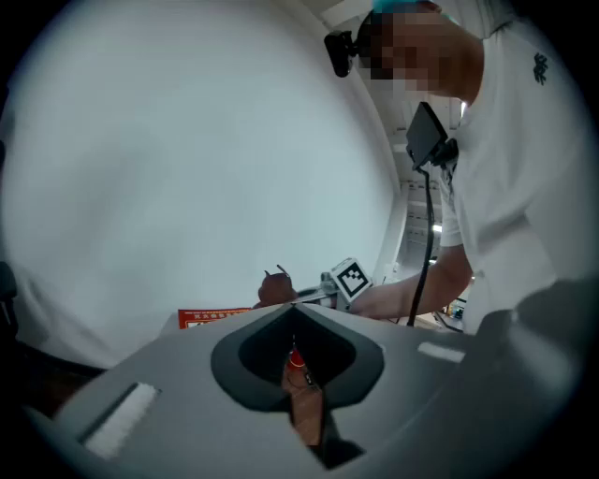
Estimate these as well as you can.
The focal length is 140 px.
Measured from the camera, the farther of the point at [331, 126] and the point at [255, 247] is the point at [331, 126].
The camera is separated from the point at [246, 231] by 23.5 inches.
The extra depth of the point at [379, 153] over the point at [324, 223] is 15.9 inches.
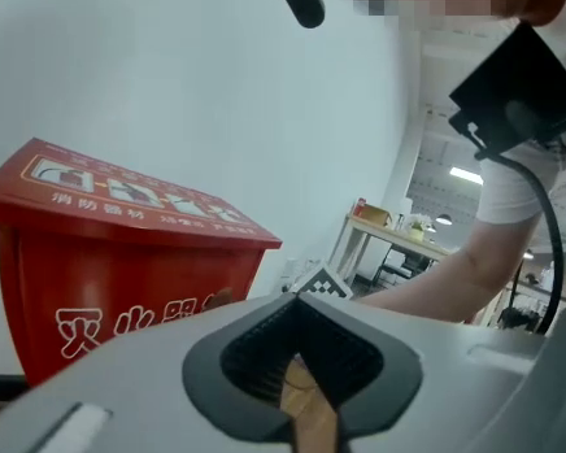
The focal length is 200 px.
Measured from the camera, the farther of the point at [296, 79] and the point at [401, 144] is the point at [401, 144].
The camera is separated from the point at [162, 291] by 8.0 inches.
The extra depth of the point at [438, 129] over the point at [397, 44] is 47.9 inches.
